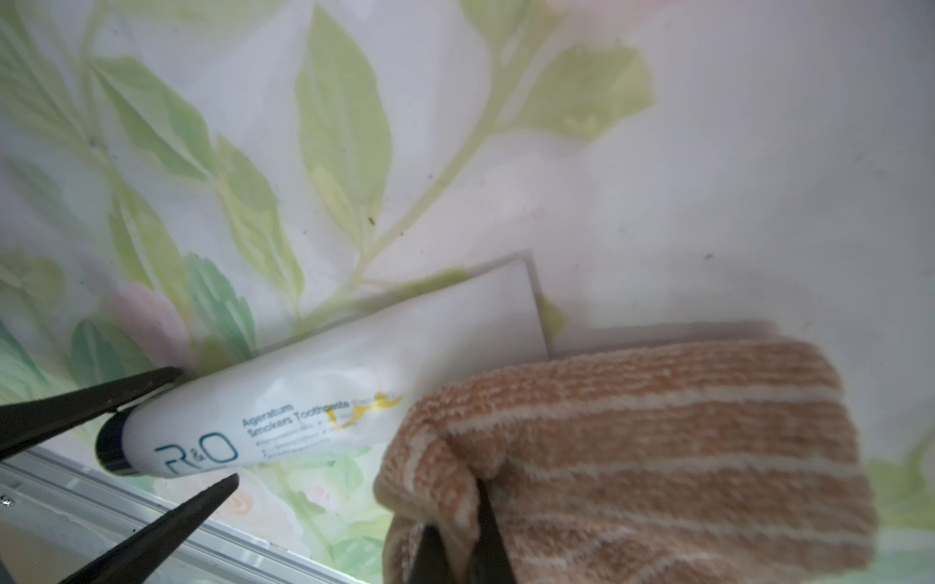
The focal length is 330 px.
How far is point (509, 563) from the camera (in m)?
0.07
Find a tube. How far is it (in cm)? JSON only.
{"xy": [326, 394], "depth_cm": 10.7}
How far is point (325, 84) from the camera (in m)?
0.08
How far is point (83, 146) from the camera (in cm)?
10.3
